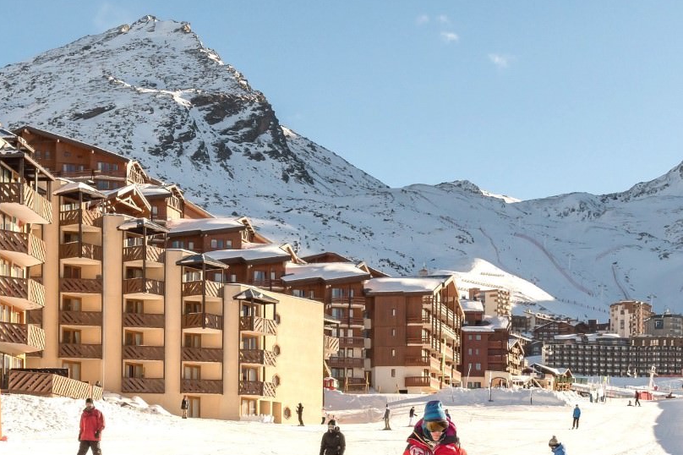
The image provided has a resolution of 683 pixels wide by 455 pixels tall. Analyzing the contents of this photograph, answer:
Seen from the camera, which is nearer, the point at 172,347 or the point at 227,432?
the point at 227,432

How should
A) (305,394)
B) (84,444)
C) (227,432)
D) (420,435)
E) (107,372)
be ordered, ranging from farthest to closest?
(305,394) → (107,372) → (227,432) → (84,444) → (420,435)

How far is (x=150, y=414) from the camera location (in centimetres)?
4621

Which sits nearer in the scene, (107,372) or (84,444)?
(84,444)

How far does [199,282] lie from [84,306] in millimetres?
7060

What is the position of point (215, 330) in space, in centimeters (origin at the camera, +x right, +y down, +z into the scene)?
(-689, 565, 6465)

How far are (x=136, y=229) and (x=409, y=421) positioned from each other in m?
20.3

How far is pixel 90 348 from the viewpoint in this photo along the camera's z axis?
5796cm

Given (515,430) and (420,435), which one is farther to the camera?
(515,430)

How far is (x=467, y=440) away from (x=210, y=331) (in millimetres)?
17364

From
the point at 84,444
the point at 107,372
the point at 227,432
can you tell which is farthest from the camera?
the point at 107,372

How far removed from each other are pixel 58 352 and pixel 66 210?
276 inches

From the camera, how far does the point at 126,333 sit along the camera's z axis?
6099 cm

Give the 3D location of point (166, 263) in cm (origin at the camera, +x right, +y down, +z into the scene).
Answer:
(-936, 193, 6294)

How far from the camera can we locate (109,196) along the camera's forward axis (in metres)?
66.1

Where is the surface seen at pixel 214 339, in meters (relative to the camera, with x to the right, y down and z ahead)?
(-7.03, 6.20, 65.08)

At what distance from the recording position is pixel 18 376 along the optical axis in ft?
140

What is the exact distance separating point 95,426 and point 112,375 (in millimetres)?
34464

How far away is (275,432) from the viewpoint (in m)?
49.0

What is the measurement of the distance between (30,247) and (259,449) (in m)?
18.4

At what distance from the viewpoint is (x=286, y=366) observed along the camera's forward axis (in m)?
72.0

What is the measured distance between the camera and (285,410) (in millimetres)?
71347

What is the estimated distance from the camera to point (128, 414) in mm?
43780
